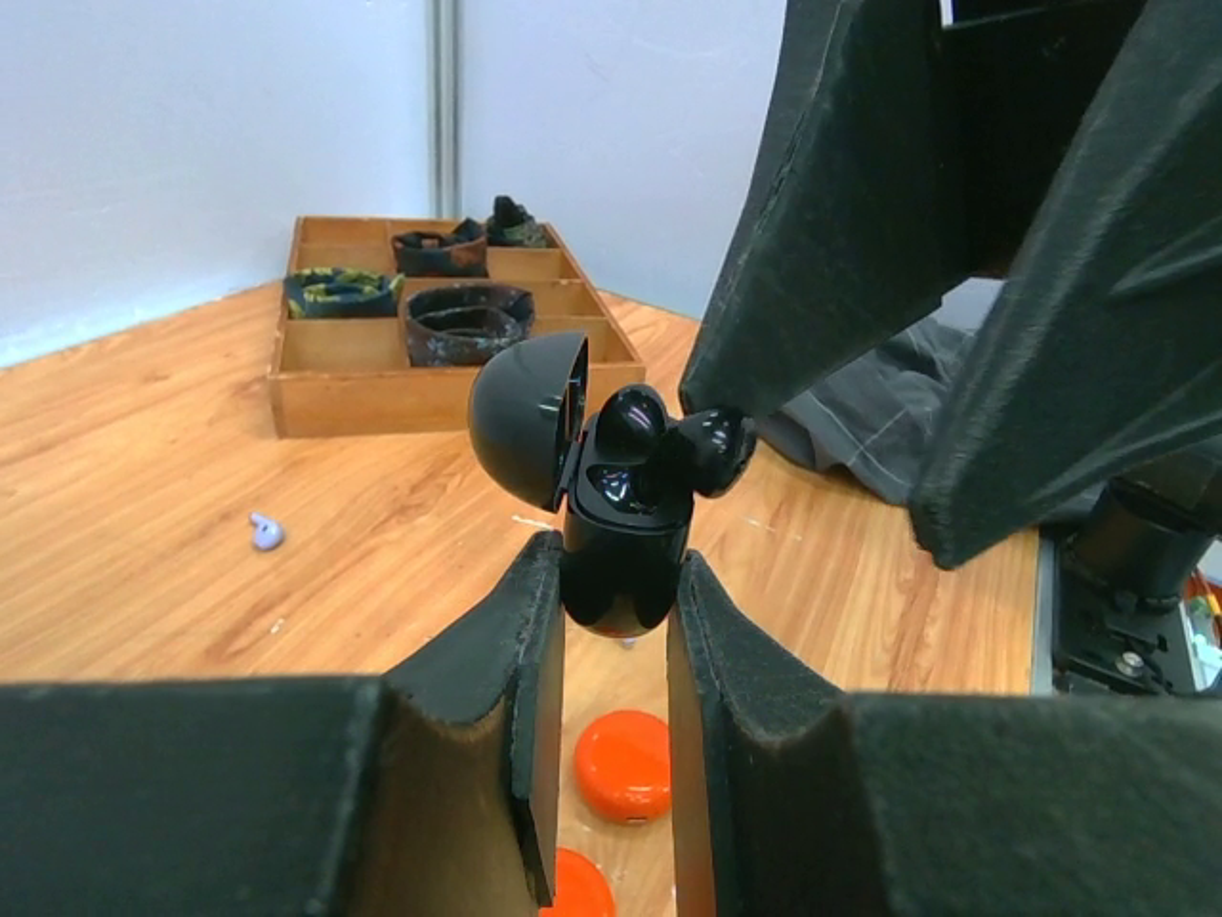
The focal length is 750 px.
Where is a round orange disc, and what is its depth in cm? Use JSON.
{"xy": [621, 759], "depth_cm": 31.1}
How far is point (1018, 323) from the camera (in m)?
0.08
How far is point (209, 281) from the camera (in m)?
0.70
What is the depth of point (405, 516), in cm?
45.7
